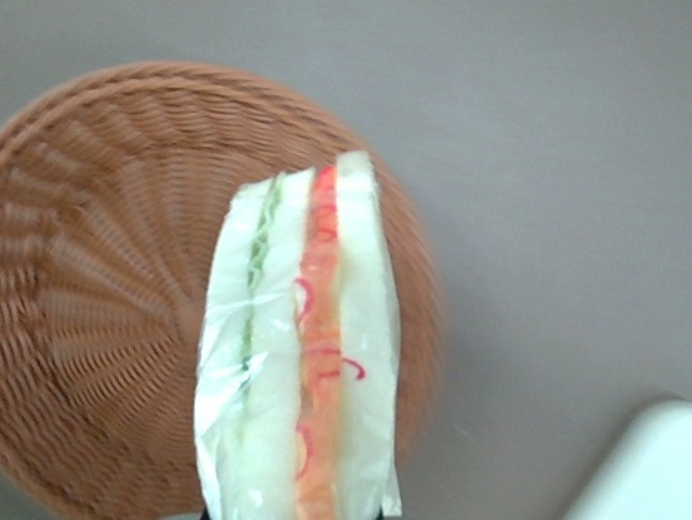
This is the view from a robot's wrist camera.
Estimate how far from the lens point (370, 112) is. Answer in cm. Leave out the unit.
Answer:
36.3
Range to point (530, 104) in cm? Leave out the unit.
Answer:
36.0
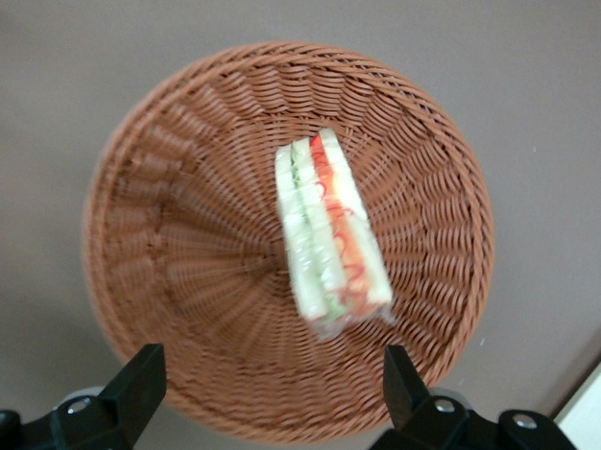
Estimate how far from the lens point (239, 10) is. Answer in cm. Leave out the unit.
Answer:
29.3
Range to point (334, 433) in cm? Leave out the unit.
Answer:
28.3
